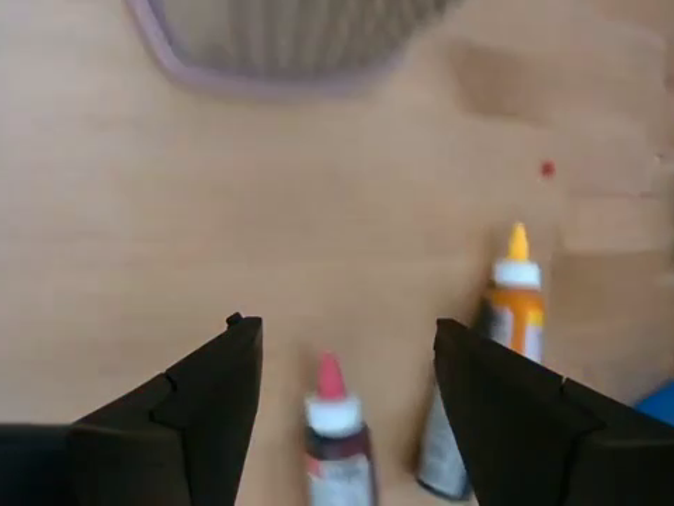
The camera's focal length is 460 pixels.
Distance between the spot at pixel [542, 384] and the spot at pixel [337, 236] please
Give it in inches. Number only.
7.6
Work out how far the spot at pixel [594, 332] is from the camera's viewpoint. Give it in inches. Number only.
15.2
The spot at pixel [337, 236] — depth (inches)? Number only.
10.3
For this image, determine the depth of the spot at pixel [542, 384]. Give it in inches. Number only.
2.9
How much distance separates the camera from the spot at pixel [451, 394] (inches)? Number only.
3.8
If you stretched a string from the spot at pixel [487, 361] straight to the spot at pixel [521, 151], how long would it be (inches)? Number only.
11.3
